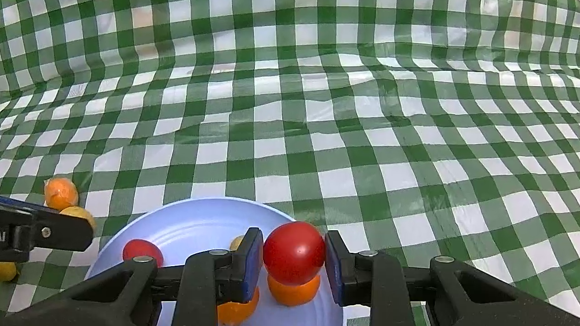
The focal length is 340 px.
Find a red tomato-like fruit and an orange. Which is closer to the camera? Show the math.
Red tomato-like fruit: pixel (295, 246), depth ≈ 13.2 cm
Orange: pixel (290, 295), depth ≈ 22.2 cm
Comparison: 13.2 < 22.2
Closer: red tomato-like fruit
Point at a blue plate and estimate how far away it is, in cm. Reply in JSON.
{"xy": [185, 227], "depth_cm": 28.1}
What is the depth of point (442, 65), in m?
0.49
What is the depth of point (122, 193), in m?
0.32
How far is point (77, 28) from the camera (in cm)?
43.8
